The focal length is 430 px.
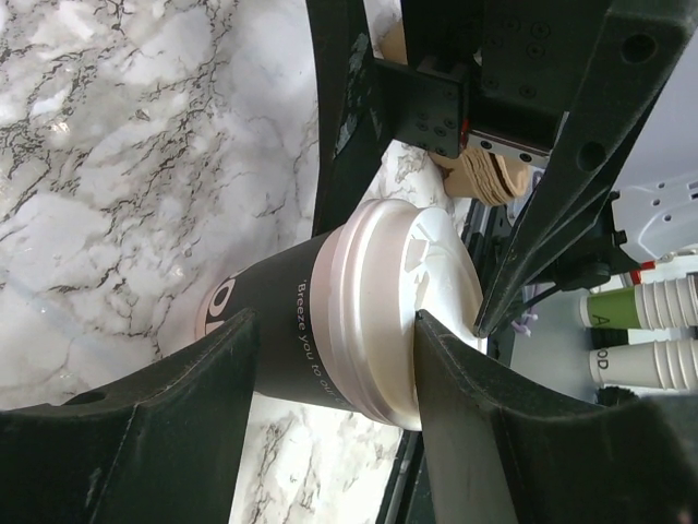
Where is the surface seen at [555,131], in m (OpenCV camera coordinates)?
(0.093, -0.062, 0.193)

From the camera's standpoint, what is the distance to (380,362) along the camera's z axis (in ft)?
0.445

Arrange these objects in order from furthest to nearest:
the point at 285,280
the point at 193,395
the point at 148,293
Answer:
the point at 148,293 > the point at 285,280 > the point at 193,395

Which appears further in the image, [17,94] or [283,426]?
[283,426]

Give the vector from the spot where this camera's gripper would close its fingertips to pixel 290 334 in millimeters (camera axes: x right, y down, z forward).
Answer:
(-16, 6, 8)

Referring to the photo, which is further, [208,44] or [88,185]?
[208,44]

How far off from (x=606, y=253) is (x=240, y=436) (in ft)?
1.337

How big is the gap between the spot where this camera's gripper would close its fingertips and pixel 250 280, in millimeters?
57

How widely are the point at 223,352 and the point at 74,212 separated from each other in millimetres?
119

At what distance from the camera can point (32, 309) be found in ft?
0.528

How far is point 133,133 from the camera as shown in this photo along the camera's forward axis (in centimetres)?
20.2

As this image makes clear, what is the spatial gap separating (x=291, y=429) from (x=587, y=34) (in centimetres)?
23.0

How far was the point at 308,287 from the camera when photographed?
15.3 centimetres

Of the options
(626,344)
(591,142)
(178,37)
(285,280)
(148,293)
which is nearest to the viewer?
(591,142)

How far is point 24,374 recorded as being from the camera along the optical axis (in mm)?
156

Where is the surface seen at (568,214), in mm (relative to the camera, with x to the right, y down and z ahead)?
(84, -20, 164)

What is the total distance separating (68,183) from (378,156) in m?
0.145

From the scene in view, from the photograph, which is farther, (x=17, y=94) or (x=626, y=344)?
(x=626, y=344)

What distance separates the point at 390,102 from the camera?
21.2 cm

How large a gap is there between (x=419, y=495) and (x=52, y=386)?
0.276 m

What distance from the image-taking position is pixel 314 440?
259 millimetres

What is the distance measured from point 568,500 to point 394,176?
0.350 m

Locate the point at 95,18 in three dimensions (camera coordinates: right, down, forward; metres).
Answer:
(-0.120, -0.116, 0.197)

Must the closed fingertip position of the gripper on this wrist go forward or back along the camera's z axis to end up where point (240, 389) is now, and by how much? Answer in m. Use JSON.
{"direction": "back", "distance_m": 0.026}

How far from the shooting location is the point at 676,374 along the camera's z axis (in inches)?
27.63

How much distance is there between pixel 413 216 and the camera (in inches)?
5.96

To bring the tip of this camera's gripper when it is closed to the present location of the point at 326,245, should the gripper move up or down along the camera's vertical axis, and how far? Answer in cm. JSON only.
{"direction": "up", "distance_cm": 2.7}
